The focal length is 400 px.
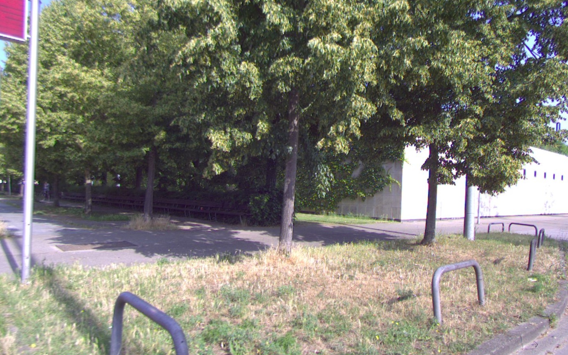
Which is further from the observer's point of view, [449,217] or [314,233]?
[449,217]

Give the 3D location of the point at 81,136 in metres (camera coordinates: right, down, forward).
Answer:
(-5.42, -1.04, 10.99)

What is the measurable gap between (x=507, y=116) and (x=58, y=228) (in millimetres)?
12370

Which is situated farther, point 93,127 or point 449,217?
point 449,217

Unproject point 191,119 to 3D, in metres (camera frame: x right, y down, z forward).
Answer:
(-1.62, -0.97, 7.13)

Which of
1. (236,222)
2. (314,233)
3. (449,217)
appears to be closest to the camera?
(314,233)

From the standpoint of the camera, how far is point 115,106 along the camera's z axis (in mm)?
10396

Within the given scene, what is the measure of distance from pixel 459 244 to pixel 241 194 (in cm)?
811

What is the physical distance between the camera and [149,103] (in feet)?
44.0

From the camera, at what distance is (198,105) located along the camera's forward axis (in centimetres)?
665

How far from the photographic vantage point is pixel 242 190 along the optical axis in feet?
53.0

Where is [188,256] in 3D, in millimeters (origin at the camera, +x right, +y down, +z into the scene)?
(-1887, 1509, 8032)

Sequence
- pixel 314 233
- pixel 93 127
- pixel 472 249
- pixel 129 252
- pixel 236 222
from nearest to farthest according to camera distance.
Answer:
pixel 129 252, pixel 472 249, pixel 93 127, pixel 314 233, pixel 236 222

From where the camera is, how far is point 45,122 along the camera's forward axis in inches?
619

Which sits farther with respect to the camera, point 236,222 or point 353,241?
point 236,222

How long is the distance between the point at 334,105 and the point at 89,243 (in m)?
6.69

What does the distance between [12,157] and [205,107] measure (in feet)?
70.3

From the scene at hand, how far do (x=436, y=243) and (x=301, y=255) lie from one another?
4.66 m

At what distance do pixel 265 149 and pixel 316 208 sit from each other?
18936 millimetres

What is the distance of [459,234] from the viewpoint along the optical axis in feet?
46.2

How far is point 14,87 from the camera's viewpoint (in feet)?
51.8

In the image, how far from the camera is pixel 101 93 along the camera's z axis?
10.3m

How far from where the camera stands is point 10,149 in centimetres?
2173
